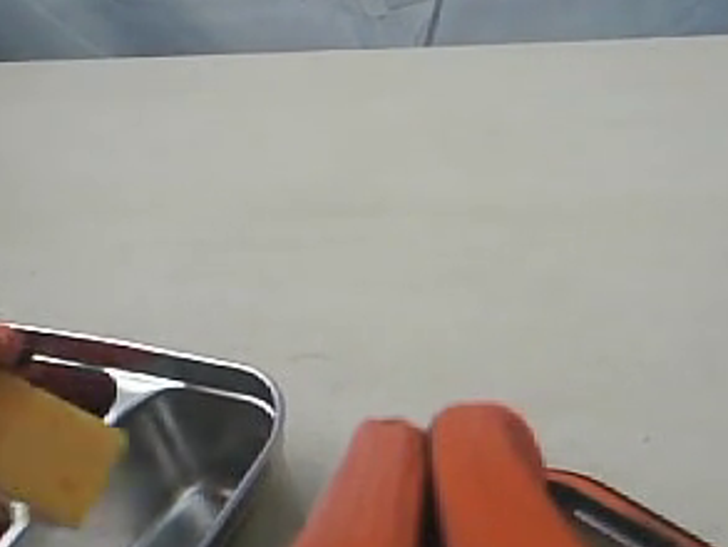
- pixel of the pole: not visible
